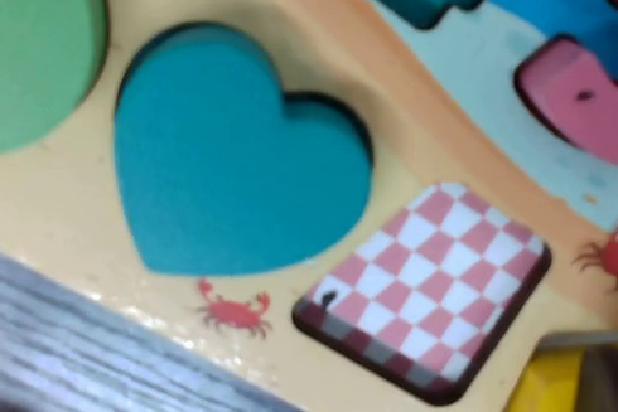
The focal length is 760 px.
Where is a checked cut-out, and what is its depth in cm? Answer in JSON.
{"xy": [431, 289], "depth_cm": 11.6}
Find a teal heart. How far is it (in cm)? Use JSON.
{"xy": [223, 177], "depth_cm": 9.5}
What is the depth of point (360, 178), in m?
0.097
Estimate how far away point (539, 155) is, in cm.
10.4
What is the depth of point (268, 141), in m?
0.093
